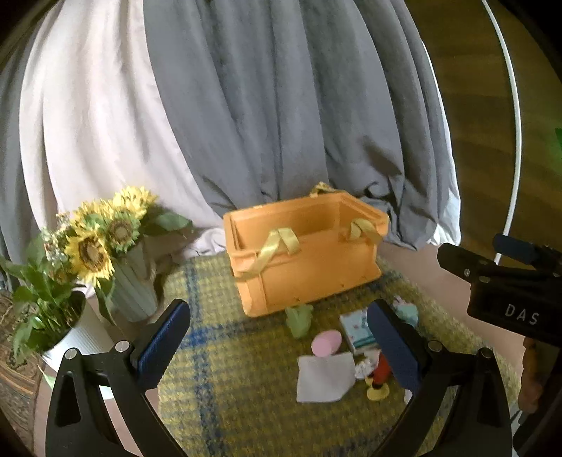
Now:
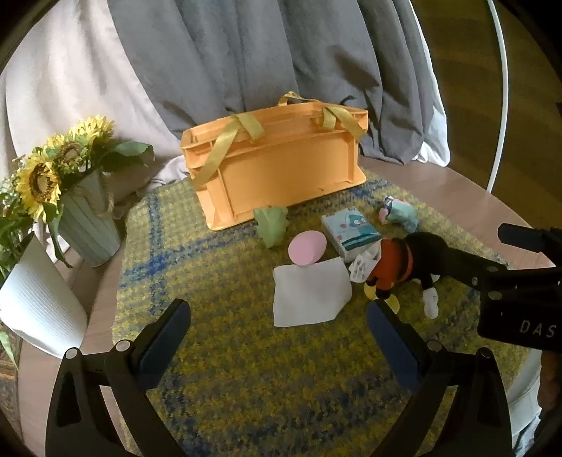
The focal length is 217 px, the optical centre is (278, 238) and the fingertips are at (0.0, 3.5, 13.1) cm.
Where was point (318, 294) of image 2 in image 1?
[330, 379]
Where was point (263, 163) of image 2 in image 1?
[296, 267]
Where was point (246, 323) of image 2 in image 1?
[275, 397]
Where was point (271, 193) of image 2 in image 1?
[300, 290]
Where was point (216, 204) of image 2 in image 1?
[253, 295]
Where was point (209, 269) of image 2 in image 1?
[245, 351]
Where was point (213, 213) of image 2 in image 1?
[249, 302]
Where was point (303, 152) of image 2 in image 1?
[330, 257]
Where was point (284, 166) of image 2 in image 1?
[313, 269]
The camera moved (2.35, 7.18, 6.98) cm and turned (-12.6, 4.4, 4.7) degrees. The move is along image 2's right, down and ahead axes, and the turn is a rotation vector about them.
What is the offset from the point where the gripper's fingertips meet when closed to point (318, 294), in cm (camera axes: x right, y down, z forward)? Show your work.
In image 1: (330, 379)
Lens distortion: too large to triangulate
Depth by eye ≈ 20.7 cm
Right of the camera ≈ 3.9 cm
Down from the camera ≈ 5.5 cm
From the fingertips = (right, down, depth) − fingertips = (3.9, 5.5, 20.7) − (0.0, 3.5, 13.1) = (3.9, 2.0, 7.6) cm
Would the fingertips close on that exact spot? no
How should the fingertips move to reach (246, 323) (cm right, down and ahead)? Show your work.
In image 1: (275, 397)
Lens distortion: too large to triangulate
Depth by eye ≈ 20.1 cm
Right of the camera ≈ -3.1 cm
Down from the camera ≈ 8.4 cm
From the fingertips = (right, down, depth) − fingertips = (-3.1, 8.4, 20.1) − (0.0, 3.5, 13.1) = (-3.1, 4.9, 7.0) cm
Would the fingertips close on that exact spot? no
